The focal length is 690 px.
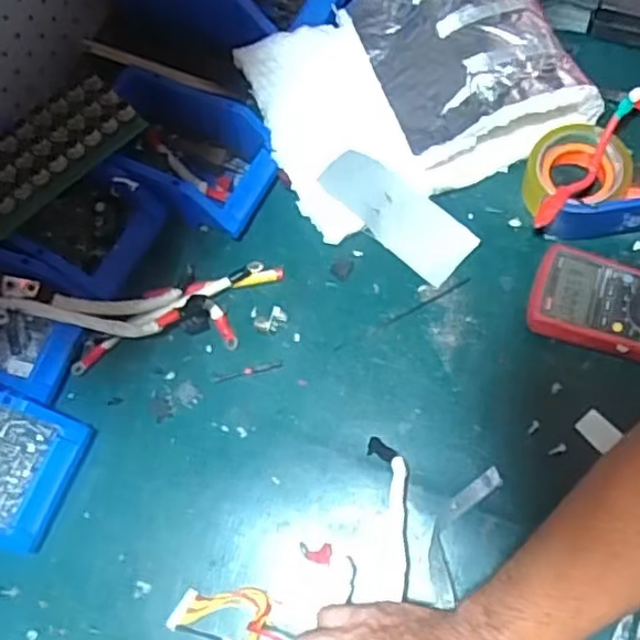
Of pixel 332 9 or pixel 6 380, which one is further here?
pixel 332 9

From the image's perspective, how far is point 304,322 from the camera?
68.4 cm

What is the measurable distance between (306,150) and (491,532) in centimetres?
40.3

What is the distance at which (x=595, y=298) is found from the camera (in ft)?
2.064

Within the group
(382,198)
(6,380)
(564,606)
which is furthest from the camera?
(382,198)

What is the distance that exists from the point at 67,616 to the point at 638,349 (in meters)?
0.552

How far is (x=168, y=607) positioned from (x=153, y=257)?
0.324 metres

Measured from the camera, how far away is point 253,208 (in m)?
0.709

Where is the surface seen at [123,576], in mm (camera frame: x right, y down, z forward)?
(-171, 224, 617)

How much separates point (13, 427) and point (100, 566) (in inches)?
5.79

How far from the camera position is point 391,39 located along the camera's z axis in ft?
2.380

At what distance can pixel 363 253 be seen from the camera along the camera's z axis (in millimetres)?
703

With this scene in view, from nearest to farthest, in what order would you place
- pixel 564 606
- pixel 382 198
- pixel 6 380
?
pixel 564 606 → pixel 6 380 → pixel 382 198

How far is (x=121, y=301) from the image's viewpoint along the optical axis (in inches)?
26.27

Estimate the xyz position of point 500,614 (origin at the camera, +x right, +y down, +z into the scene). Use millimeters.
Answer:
(115, 188, 440)

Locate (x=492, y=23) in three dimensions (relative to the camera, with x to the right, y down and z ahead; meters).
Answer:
(0.174, -0.299, 0.683)

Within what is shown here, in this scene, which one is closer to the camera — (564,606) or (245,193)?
(564,606)

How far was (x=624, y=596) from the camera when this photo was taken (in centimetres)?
39.2

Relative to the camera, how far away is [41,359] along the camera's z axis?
2.186ft

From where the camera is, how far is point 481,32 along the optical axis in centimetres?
67.4

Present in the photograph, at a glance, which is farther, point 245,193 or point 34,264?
point 245,193

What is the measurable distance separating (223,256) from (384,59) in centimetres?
26.9

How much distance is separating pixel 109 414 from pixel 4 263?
16.8cm
